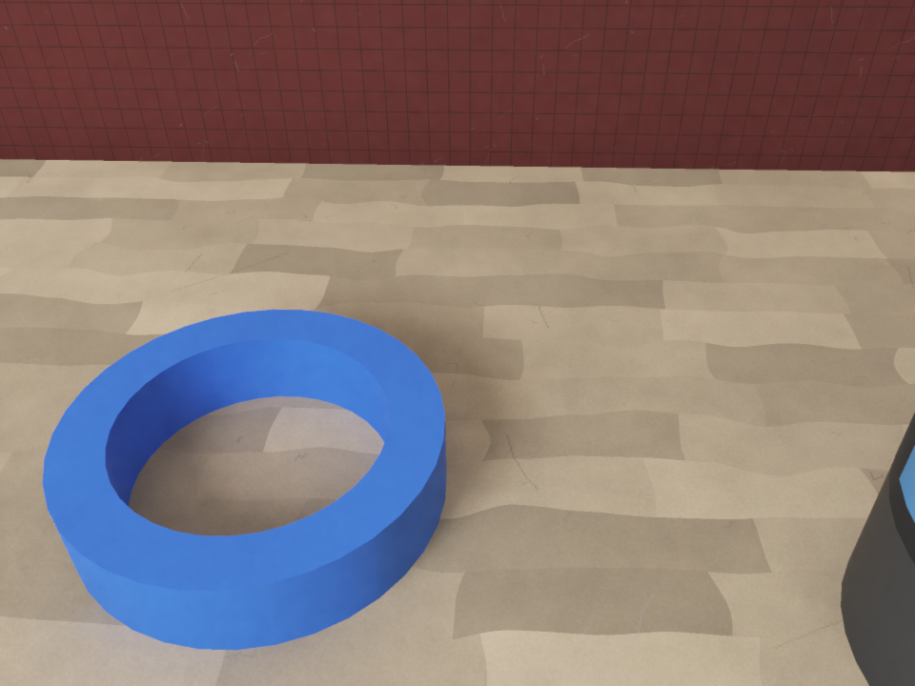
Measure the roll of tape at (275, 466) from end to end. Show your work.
Actual size ≈ 10.2 cm
Edge pixels: (71, 559), (439, 393)
Size in pixels = √((439 - 71)² + (559 - 393)²) = 404 px
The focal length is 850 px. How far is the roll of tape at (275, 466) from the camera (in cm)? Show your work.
Distance from the camera = focal length × actual size / size in pixels = 850 × 10.2 / 404 = 21.5 cm
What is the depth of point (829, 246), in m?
0.344
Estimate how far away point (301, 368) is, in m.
0.268
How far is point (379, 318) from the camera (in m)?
0.309
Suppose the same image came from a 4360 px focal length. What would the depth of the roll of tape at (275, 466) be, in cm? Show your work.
Distance from the camera = focal length × actual size / size in pixels = 4360 × 10.2 / 404 = 110.1 cm
